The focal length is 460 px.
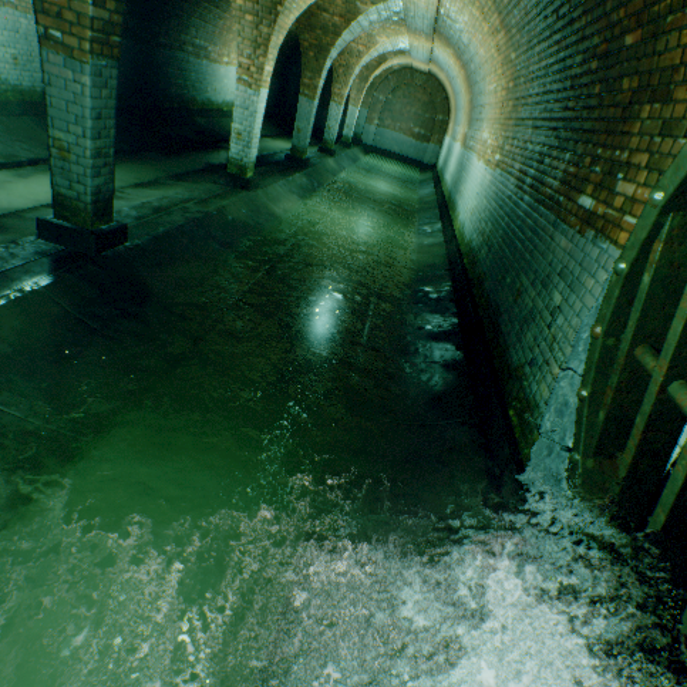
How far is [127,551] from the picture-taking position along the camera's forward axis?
9.24 feet

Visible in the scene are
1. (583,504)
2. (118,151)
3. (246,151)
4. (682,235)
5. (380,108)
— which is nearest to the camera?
(682,235)

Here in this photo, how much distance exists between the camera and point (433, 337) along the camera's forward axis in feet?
19.9

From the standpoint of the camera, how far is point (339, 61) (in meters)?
17.0

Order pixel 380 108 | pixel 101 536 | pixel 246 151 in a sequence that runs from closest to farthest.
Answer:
pixel 101 536
pixel 246 151
pixel 380 108

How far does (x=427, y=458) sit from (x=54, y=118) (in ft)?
15.8

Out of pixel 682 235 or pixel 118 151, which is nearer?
pixel 682 235

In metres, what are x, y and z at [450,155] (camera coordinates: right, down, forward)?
(4.33, -7.47, 18.38)

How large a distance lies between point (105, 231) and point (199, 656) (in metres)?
4.47

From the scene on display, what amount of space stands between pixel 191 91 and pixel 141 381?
53.0ft

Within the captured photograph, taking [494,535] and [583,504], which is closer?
[583,504]

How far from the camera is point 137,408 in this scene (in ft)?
12.9

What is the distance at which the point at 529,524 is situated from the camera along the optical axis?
2.41m

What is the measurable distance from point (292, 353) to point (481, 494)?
9.18ft

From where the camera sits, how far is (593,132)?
3844mm

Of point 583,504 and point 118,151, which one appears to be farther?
point 118,151

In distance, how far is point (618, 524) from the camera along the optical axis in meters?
1.88

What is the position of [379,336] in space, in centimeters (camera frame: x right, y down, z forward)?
(49, -8, 606)

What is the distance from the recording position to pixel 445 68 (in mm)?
18187

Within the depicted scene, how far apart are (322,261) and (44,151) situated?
234 inches

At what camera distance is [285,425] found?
4.21m

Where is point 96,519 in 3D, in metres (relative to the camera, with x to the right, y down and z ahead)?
(-1.57, 1.14, 2.95)

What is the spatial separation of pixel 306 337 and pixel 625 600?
4.54m
